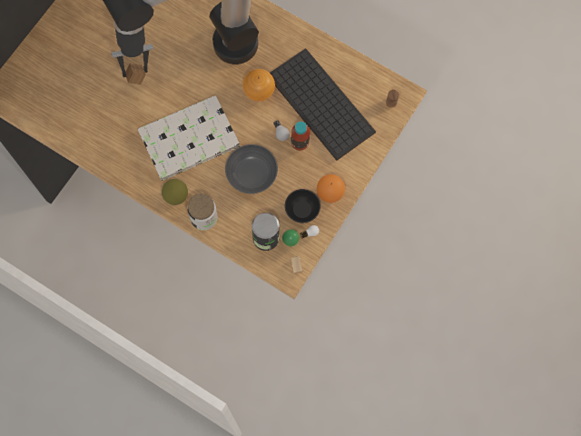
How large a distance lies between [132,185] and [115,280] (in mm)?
891

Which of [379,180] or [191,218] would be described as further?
[379,180]

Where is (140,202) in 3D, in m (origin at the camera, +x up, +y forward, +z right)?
(0.041, 2.368, -0.384)

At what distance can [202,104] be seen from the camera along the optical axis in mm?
2425

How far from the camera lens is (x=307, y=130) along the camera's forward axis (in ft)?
7.666

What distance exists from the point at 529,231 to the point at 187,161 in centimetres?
143.0

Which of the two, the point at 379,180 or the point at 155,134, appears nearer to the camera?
the point at 155,134

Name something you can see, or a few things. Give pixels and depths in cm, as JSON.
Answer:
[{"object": "bowl", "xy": [302, 205], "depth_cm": 236.3}]

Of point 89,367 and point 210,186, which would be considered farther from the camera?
point 89,367

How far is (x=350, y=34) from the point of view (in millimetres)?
3481

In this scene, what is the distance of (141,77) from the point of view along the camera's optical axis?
2344mm

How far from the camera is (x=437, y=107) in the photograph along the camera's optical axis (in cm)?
339.8

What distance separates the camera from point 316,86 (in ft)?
8.025

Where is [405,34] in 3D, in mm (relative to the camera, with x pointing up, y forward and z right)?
(691, 3484, 432)

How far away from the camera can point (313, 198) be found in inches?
92.67

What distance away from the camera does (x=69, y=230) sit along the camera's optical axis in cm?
324.4

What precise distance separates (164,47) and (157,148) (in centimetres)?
29.8

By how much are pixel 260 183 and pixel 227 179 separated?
0.292 ft
